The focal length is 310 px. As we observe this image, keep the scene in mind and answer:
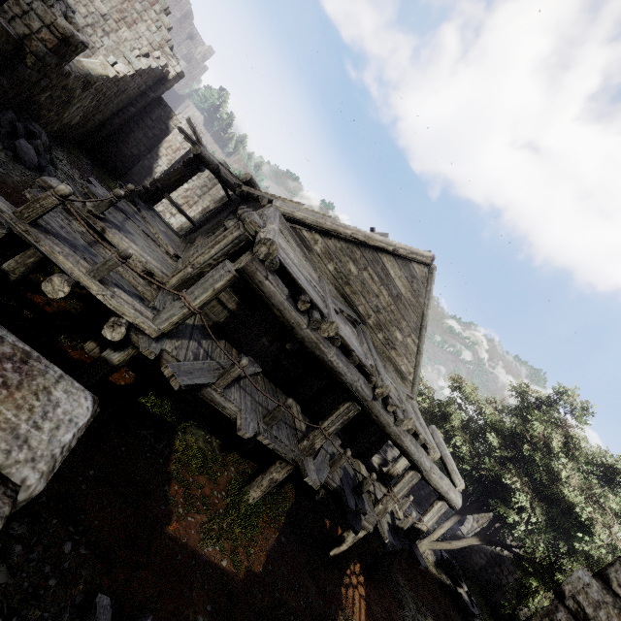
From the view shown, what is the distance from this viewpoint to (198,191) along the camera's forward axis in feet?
76.1

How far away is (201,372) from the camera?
5.89 metres

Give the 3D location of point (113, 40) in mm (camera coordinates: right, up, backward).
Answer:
(-10990, 15040, -17281)

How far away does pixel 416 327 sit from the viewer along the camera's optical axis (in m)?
10.4

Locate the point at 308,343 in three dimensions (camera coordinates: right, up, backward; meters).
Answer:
(-0.05, -0.72, -6.65)

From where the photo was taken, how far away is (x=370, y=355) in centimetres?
816

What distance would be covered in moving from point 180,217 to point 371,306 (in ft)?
62.9

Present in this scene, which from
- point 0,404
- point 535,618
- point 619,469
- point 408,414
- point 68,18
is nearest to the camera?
point 0,404

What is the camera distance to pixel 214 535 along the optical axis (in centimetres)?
625

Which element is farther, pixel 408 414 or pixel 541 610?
pixel 408 414

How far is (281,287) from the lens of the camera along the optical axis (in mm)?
6129

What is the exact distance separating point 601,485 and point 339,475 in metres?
15.4

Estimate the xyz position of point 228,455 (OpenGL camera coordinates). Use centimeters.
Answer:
(-228, -403, -862)

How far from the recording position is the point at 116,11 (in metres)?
17.0

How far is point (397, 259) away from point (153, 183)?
8540 millimetres

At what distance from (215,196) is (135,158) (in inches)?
217

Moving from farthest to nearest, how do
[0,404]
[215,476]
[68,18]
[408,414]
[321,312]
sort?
[68,18], [408,414], [215,476], [321,312], [0,404]

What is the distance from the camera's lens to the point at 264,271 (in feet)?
19.1

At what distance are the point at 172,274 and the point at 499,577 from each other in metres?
31.4

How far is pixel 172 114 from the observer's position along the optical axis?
20.2 metres

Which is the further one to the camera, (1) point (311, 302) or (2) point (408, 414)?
(2) point (408, 414)

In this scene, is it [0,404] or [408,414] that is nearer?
[0,404]

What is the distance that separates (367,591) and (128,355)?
10.7 meters
